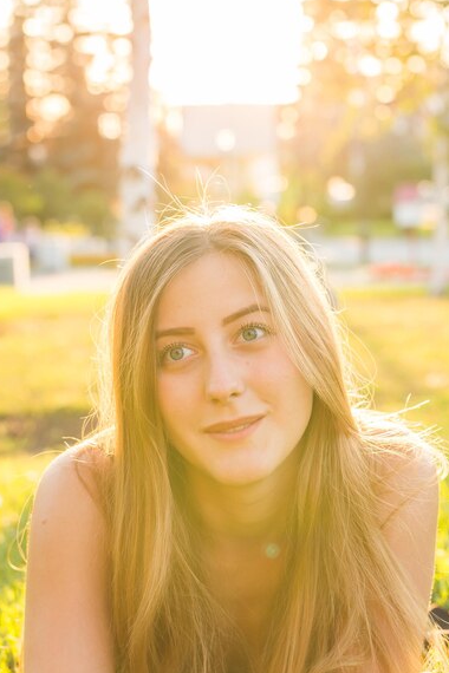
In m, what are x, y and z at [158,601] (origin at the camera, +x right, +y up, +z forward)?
(-0.16, -0.66, 2.57)

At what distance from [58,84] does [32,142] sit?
9.02ft

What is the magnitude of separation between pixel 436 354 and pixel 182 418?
8.75 meters

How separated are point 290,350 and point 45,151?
1721 inches

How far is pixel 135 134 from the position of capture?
7.54 metres

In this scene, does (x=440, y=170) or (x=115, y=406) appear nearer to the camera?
(x=115, y=406)

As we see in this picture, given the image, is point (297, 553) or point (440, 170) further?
point (440, 170)

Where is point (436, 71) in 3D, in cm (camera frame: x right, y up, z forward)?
(220, 275, 1063)

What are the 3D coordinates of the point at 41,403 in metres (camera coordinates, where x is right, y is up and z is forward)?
(-1.52, -0.56, 8.56)

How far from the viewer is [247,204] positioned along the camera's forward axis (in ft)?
9.48

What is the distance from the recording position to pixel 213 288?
2463 millimetres

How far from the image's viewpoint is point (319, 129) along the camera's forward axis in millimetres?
40315

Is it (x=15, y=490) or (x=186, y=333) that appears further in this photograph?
(x=15, y=490)

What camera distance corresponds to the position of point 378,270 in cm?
2384

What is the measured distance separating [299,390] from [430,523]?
501 millimetres

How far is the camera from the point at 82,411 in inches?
320

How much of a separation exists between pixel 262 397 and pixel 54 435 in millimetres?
5256

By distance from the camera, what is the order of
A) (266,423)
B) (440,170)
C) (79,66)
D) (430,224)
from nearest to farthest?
(266,423) → (440,170) → (430,224) → (79,66)

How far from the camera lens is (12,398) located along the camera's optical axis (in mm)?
8909

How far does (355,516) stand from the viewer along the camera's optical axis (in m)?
2.60

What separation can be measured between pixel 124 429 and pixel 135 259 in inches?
16.9

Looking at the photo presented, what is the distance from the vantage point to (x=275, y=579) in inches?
111

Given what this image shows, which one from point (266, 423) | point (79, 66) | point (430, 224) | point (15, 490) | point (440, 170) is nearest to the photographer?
point (266, 423)
